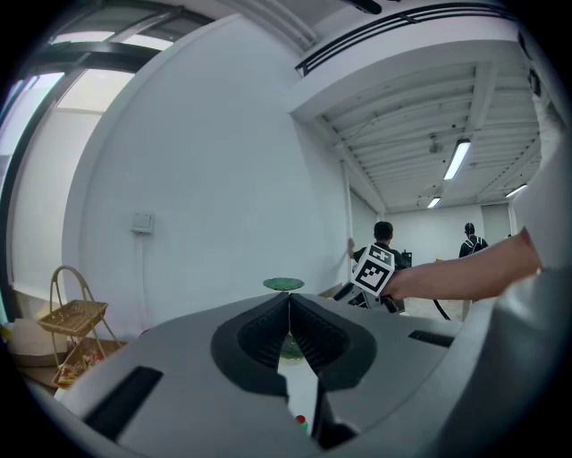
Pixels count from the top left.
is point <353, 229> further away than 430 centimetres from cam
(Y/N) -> N
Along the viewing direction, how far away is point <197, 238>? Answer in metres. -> 0.54 metres
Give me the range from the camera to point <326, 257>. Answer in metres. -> 1.28 metres
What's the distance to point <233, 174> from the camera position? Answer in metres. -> 0.68 metres
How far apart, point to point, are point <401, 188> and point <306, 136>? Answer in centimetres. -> 322 centimetres
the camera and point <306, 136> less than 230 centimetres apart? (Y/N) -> Y
